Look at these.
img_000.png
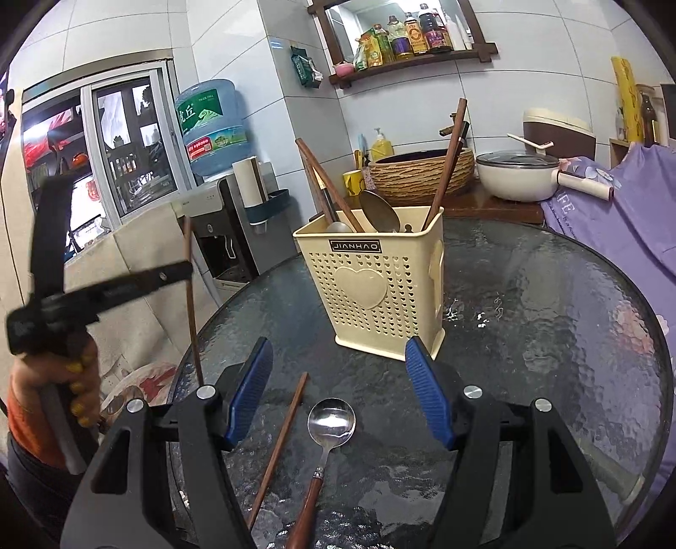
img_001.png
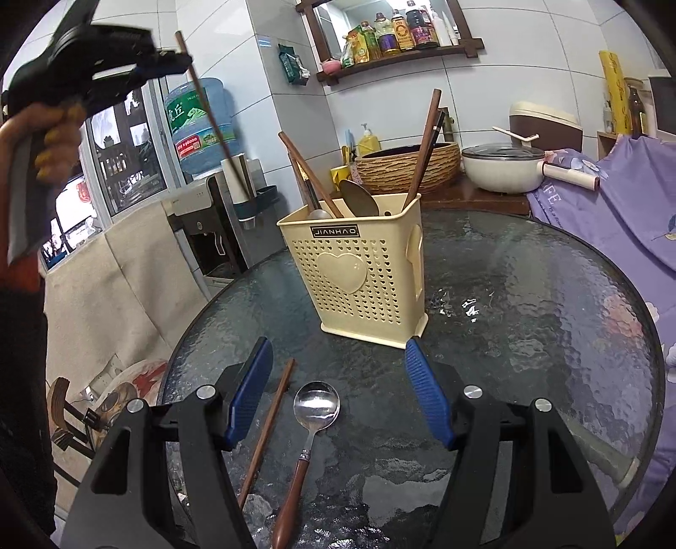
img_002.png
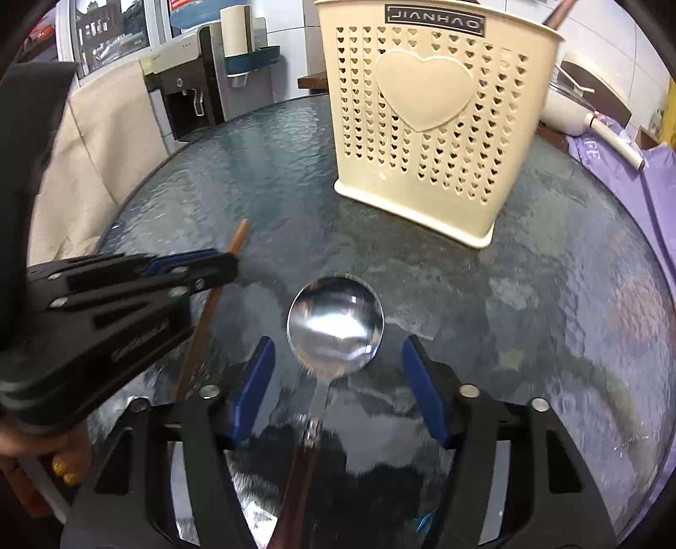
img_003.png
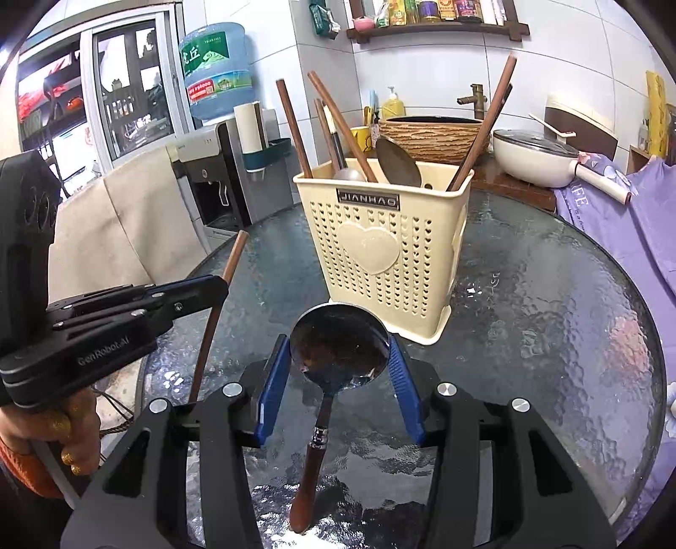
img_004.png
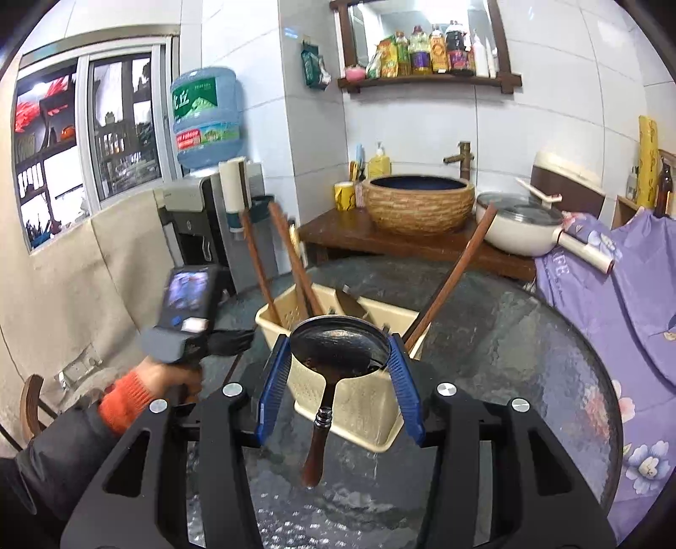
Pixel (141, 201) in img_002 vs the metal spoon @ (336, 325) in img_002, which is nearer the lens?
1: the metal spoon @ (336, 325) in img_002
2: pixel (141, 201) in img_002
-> 1
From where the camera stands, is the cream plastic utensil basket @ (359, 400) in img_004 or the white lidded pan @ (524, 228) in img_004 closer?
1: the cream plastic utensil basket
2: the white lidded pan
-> 1
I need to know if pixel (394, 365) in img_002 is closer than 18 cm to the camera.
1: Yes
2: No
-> 1
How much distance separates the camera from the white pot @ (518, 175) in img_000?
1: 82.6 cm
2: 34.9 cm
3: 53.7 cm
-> 3
